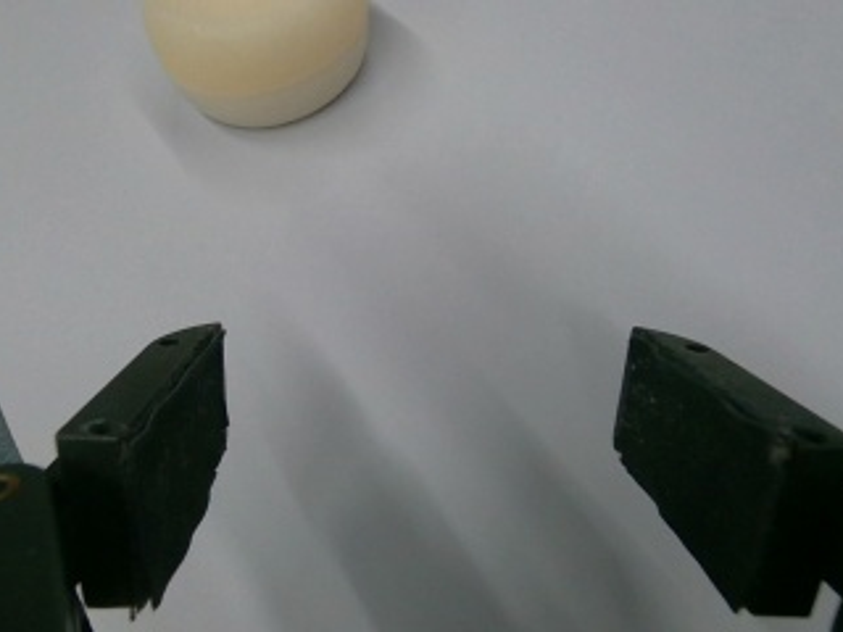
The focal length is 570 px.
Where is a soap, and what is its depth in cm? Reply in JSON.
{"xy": [259, 56], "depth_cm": 15.3}
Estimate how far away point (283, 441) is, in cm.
13.1
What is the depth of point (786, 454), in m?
0.063
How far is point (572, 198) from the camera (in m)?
0.149
